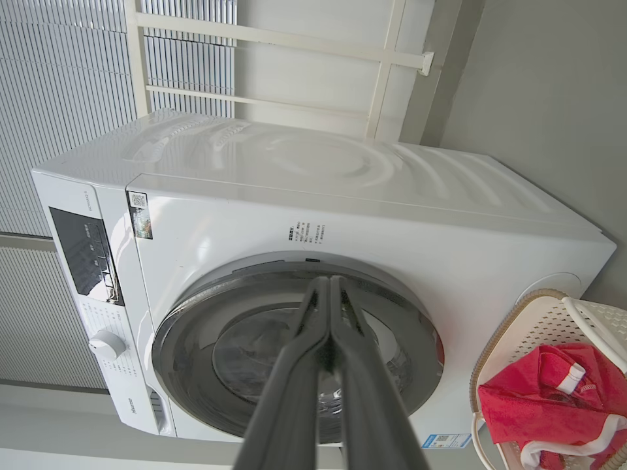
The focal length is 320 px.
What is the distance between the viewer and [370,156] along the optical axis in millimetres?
634

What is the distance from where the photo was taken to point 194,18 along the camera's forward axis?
108.2 centimetres

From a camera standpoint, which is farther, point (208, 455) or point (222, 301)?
point (208, 455)

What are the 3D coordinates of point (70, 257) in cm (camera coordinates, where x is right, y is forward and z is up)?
(-37.1, 48.4, -3.5)

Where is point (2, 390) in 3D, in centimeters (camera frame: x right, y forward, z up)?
(-206.8, 204.8, -103.6)

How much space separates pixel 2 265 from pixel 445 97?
215.4cm

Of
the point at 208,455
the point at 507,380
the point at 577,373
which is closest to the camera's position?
the point at 577,373

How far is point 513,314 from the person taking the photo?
1.637ft

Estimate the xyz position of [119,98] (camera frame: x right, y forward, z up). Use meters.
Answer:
(-0.743, 1.211, 0.521)

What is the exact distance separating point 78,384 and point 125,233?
2282 millimetres

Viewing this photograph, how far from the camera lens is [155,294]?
1.610ft

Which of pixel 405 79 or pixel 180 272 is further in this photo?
pixel 405 79

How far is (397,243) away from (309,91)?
938mm

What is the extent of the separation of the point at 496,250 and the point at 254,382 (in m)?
0.490

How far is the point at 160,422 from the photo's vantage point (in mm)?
683

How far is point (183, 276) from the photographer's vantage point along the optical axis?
469 millimetres

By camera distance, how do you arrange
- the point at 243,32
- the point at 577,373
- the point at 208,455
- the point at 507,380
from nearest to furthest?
the point at 577,373 → the point at 507,380 → the point at 243,32 → the point at 208,455

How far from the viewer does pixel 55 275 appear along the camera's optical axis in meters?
1.603

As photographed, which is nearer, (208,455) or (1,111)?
(1,111)

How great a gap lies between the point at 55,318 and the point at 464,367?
2095mm

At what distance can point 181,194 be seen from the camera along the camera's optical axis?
1.346ft

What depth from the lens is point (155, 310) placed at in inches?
20.03

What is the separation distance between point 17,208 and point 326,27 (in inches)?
61.54
